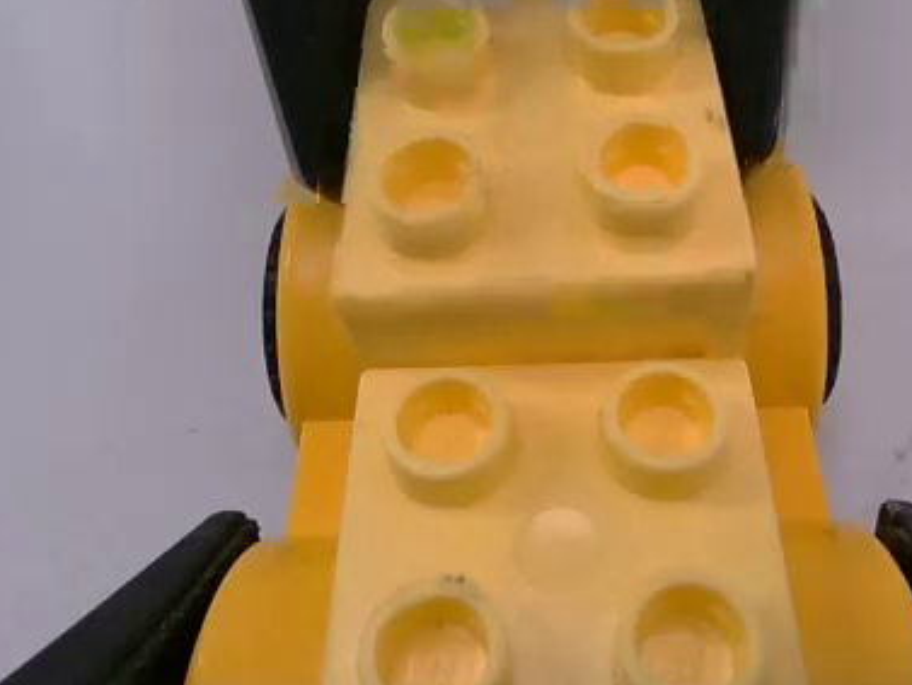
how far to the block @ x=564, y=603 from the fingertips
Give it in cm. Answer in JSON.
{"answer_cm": 3.0}

